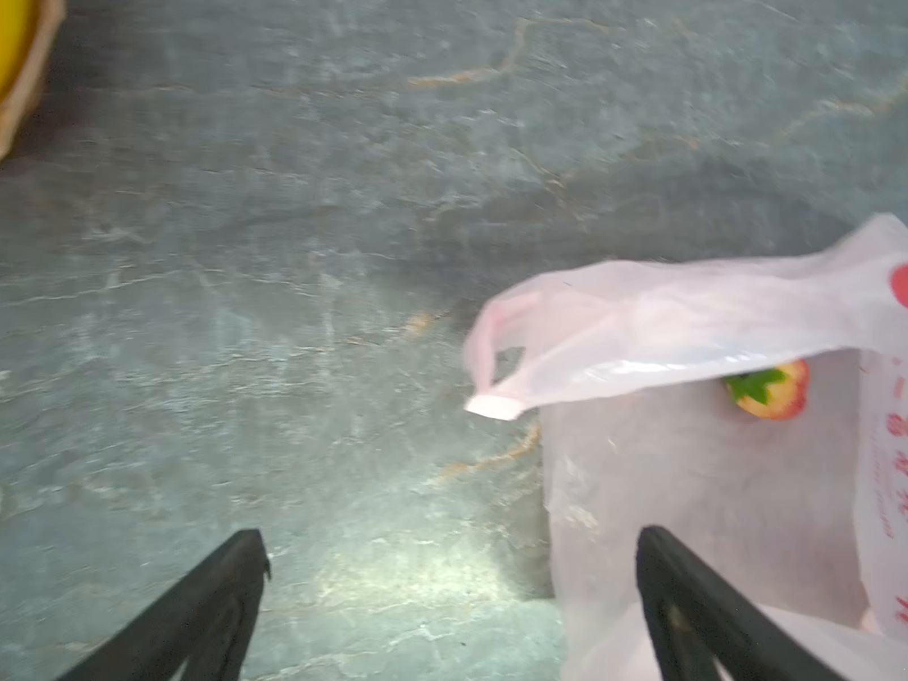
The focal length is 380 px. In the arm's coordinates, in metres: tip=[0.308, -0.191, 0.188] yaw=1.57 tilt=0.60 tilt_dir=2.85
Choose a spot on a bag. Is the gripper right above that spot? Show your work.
Bag: pixel (811, 523)
Going straight down, the gripper lands at: (390, 442)
Offset right in the picture ≈ 0.339 m
Offset up in the picture ≈ -0.072 m
Picture right, in the arm's axes = (cos(yaw), sin(yaw)) = (cos(1.57), sin(1.57)) = (0.001, 1.000)
Picture up, in the arm's axes = (-sin(yaw), cos(yaw)) = (-1.000, 0.001)
Move = offset right × picture right + offset up × picture up = 0.339 × (0.001, 1.000) + (-0.072) × (-1.000, 0.001) = (0.072, 0.339) m
New position = tip + move = (0.308, -0.191) + (0.072, 0.339) = (0.380, 0.148) m
Distance to move = √(0.072² + 0.339²) = 0.347 m
Lined up (within 0.02 m)? 0.347 ≥ 0.02, so no
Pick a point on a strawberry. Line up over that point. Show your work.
Strawberry: pixel (770, 393)
Going straight down, the gripper lands at: (390, 442)
Offset right in the picture ≈ 0.262 m
Offset up in the picture ≈ 0.029 m
Picture right, in the arm's axes = (cos(yaw), sin(yaw)) = (cos(1.57), sin(1.57)) = (0.001, 1.000)
Picture up, in the arm's axes = (-sin(yaw), cos(yaw)) = (-1.000, 0.001)
Move = offset right × picture right + offset up × picture up = 0.262 × (0.001, 1.000) + 0.029 × (-1.000, 0.001) = (-0.029, 0.262) m
New position = tip + move = (0.308, -0.191) + (-0.029, 0.262) = (0.279, 0.071) m
Distance to move = √((-0.029)² + 0.262²) = 0.264 m
Lined up before the move (within 0.02 m)? 0.264 ≥ 0.02, so no
